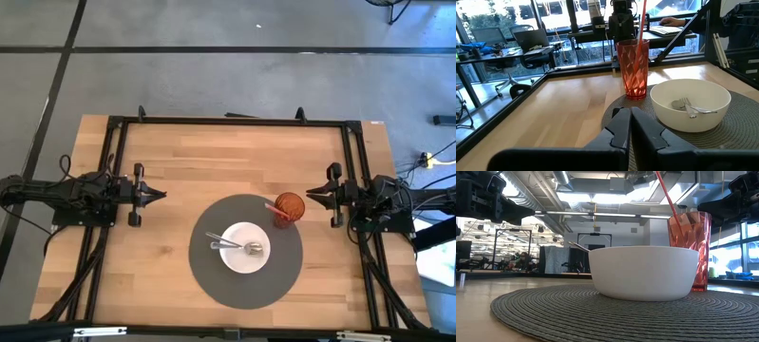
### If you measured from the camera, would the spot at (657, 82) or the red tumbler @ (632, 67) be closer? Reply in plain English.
In this photo, of the spot at (657, 82) and the red tumbler @ (632, 67), the one closer to the camera is the red tumbler @ (632, 67).

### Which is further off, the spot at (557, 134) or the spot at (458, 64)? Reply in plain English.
From the camera's viewpoint, the farther of the spot at (557, 134) and the spot at (458, 64) is the spot at (458, 64).

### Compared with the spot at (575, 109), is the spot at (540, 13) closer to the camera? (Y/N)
N

